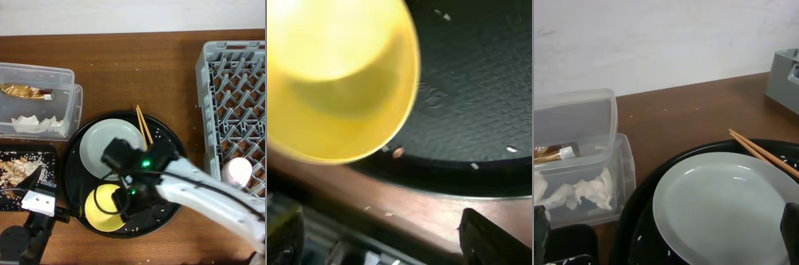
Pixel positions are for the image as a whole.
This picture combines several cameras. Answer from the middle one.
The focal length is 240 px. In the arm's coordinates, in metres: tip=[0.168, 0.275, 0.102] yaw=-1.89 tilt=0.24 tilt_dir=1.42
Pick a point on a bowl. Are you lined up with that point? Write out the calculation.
Bowl: pixel (310, 74)
Where the gripper would land: (413, 117)
Error right in the image: about -0.081 m
Error up in the image: about 0.030 m
Image right, in the arm's axes = (cos(yaw), sin(yaw)) = (cos(-1.89), sin(-1.89)) = (-0.314, -0.949)
Image up, in the arm's axes = (-sin(yaw), cos(yaw)) = (0.949, -0.314)
Move = error right * image right + error up * image up = -0.081 * (-0.314, -0.949) + 0.030 * (0.949, -0.314) = (0.054, 0.067) m
New position = tip + move = (0.168, 0.275) + (0.054, 0.067) = (0.222, 0.342) m
Distance to move = sqrt(0.054^2 + 0.067^2) = 0.086 m
Lined up (within 0.02 m)? 0.086 >= 0.02, so no
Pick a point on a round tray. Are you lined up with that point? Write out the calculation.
Round tray: pixel (500, 110)
Where the gripper would land: (413, 117)
Error right in the image: about 0.062 m
Error up in the image: about 0.011 m
Image right, in the arm's axes = (cos(yaw), sin(yaw)) = (cos(-1.89), sin(-1.89)) = (-0.314, -0.949)
Image up, in the arm's axes = (-sin(yaw), cos(yaw)) = (0.949, -0.314)
Move = error right * image right + error up * image up = 0.062 * (-0.314, -0.949) + 0.011 * (0.949, -0.314) = (-0.009, -0.062) m
New position = tip + move = (0.168, 0.275) + (-0.009, -0.062) = (0.159, 0.213) m
Distance to move = sqrt((-0.009)^2 + (-0.062)^2) = 0.063 m
Lined up (within 0.02 m)? 0.063 >= 0.02, so no
